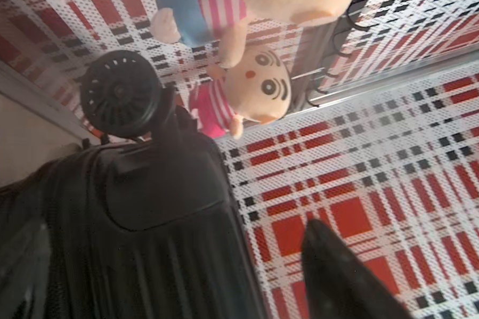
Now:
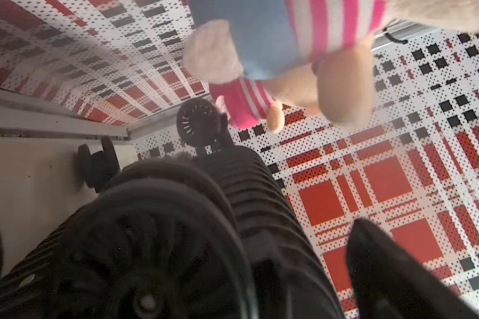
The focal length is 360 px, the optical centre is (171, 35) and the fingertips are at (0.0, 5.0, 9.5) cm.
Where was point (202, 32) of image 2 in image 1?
[159, 14]
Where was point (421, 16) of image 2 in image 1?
[261, 11]
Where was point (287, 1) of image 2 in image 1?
[199, 0]
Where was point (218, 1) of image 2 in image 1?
out of view
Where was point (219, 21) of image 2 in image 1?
[167, 8]
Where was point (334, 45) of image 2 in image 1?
[223, 24]
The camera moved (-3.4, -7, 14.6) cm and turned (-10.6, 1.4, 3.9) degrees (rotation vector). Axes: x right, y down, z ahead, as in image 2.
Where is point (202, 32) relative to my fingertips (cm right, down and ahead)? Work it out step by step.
Match in image 1: (159, 14)
Lens distortion: small
Without the rotation = (159, 14) rotated by (10.6, -1.4, -3.9) degrees = (146, -53)
Shift in y = -53 − 32 = -85 px
Pixels from centre = -53 − 35 = -88 px
Depth = (focal length × move down − pixels from centre × move ahead) / shift = (360 × (-7) − (-88) × 14.6) / (-85) = (-2520 − (-1284.8)) / (-85) = -1235.2 / (-85) = 14.5 cm
Right of the camera = (x − centre x) × depth / focal length = (202 − 171) × 14.5 / 360 = 1.2 cm
Down from the camera = (y − centre y) × depth / focal length = (32 − 35) × 14.5 / 360 = -0.1 cm
From the fingertips = (right, down, depth) − fingertips = (1.2, -0.1, 14.5) − (0.0, 5.0, 9.5) = (1.2, -5.1, 5.0) cm
Is that point where the fingertips would close? no
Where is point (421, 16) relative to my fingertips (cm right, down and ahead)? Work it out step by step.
Match in image 1: (261, 11)
Lens distortion: small
Without the rotation = (261, 11) rotated by (10.6, -1.4, -3.9) degrees = (250, -63)
Shift in x = 250 − 421 = -171 px
Pixels from centre = 250 − 171 = 79 px
Depth = (focal length × move right − pixels from centre × move ahead) / shift = (360 × (-3.4) − 79 × 14.6) / (-171) = (-1224 − 1153.4) / (-171) = -2377.4 / (-171) = 13.9 cm
Right of the camera = (x − centre x) × depth / focal length = (421 − 171) × 13.9 / 360 = 9.7 cm
Down from the camera = (y − centre y) × depth / focal length = (16 − 35) × 13.9 / 360 = -0.7 cm
From the fingertips = (right, down, depth) − fingertips = (9.7, -0.7, 13.9) − (0.0, 5.0, 9.5) = (9.7, -5.7, 4.4) cm
Is that point where the fingertips would close? no
